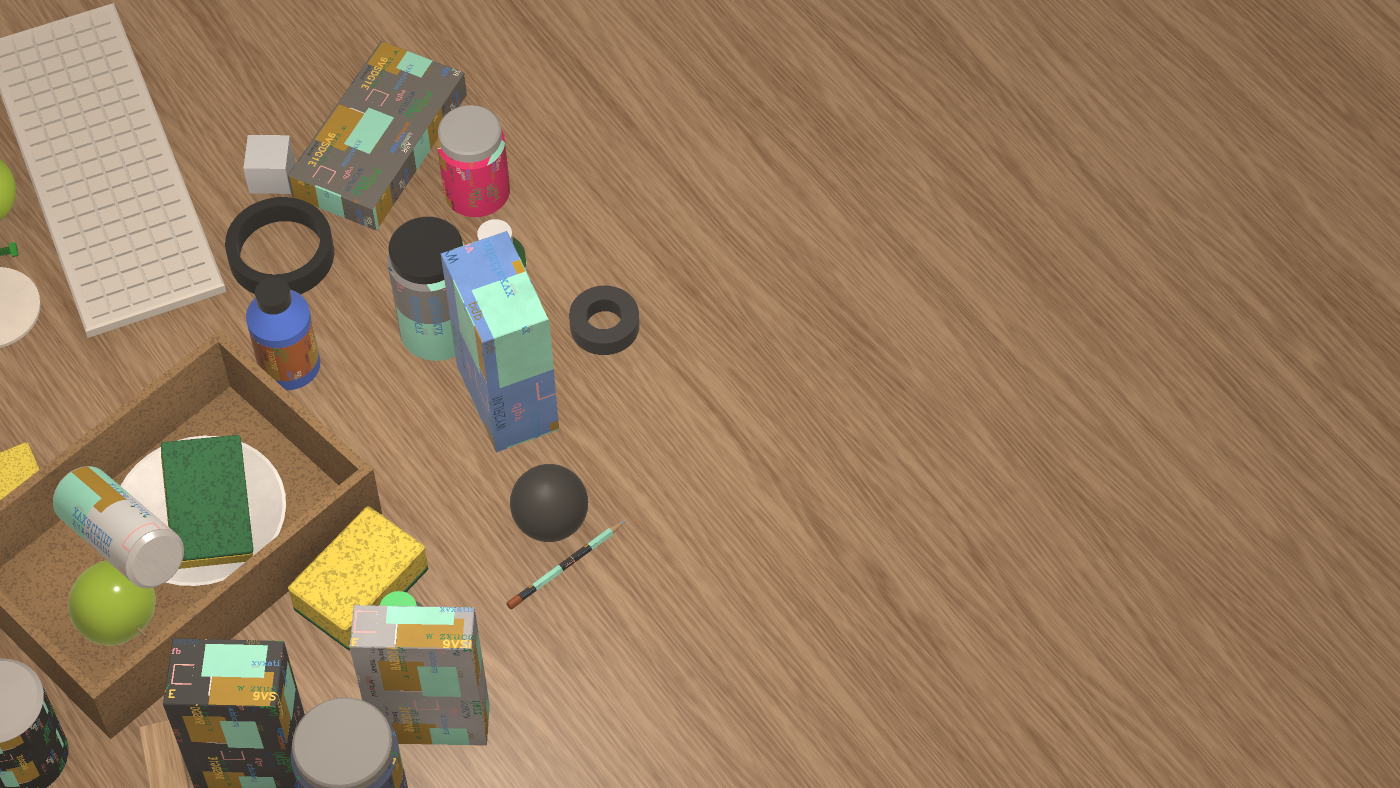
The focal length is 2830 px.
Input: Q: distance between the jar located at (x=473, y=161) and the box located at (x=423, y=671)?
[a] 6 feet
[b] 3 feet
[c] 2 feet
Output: c
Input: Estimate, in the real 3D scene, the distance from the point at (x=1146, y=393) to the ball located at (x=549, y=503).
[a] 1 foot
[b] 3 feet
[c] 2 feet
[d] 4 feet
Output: c
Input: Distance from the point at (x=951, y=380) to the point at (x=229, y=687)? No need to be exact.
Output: 2 feet.
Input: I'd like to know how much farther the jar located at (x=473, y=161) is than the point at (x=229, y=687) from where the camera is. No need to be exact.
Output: 1 foot.
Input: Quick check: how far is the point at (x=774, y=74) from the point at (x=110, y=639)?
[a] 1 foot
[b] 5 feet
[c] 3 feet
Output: c
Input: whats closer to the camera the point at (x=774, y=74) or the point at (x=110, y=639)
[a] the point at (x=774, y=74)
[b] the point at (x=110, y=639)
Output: b
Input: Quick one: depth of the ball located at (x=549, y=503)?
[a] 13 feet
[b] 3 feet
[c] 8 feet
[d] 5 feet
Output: c
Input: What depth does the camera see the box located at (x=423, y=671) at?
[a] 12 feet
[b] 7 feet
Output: b
